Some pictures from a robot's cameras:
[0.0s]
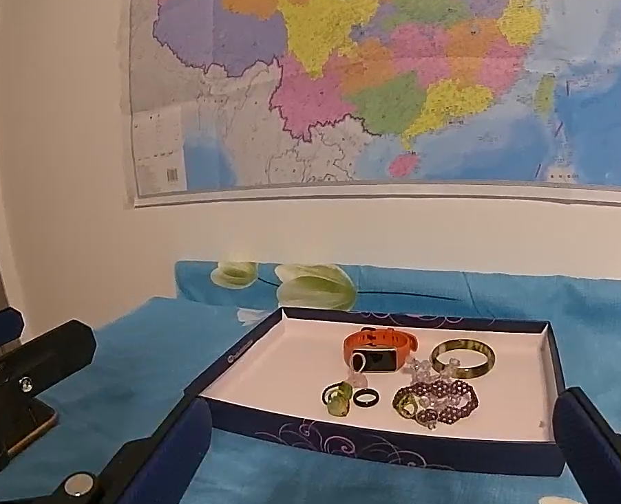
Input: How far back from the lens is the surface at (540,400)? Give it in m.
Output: 0.299
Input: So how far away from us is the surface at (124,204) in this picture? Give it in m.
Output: 0.764
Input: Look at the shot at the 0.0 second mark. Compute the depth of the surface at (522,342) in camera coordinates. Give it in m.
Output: 0.378
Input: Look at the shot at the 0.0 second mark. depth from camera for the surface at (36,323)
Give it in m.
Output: 1.147
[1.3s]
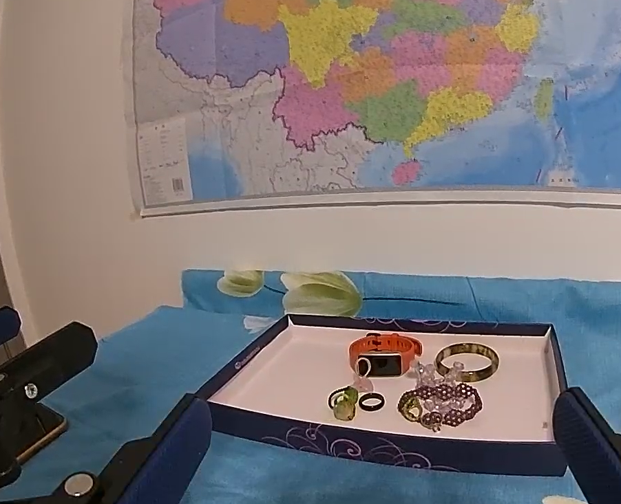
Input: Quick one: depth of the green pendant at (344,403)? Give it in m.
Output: 0.332
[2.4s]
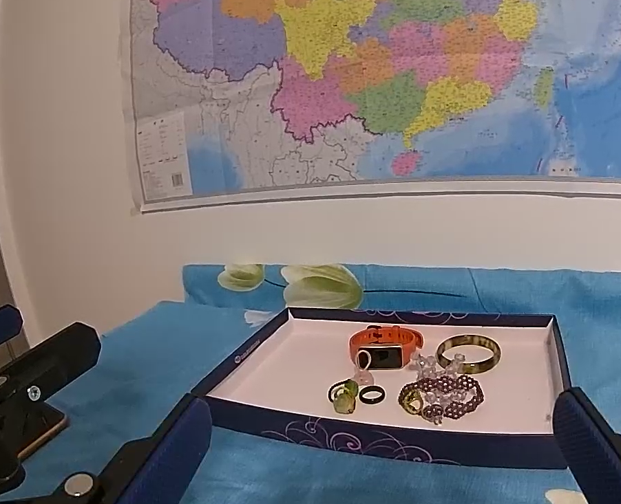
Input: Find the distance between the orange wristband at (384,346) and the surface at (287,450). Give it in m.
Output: 0.137
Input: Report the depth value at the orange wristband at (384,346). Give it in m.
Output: 0.378
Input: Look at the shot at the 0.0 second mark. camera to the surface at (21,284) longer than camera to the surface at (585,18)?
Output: yes
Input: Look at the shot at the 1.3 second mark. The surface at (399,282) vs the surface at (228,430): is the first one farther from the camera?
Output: yes
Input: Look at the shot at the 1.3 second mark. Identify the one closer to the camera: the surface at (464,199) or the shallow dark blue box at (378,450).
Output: shallow dark blue box at (378,450)
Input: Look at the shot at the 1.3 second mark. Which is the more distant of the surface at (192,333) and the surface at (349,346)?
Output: surface at (192,333)
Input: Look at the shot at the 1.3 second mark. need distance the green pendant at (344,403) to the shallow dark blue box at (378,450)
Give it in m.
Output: 0.068
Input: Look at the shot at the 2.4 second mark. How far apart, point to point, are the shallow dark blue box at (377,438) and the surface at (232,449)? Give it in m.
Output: 0.118
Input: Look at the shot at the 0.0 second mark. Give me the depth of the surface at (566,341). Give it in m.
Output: 0.377
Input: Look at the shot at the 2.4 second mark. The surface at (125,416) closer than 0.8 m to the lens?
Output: yes
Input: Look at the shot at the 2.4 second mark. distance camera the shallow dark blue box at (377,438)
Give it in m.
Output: 0.264
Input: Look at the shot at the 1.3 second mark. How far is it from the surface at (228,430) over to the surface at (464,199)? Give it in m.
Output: 0.364
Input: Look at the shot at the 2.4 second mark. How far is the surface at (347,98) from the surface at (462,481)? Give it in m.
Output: 0.448
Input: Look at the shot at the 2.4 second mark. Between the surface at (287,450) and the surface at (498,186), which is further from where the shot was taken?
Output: surface at (498,186)
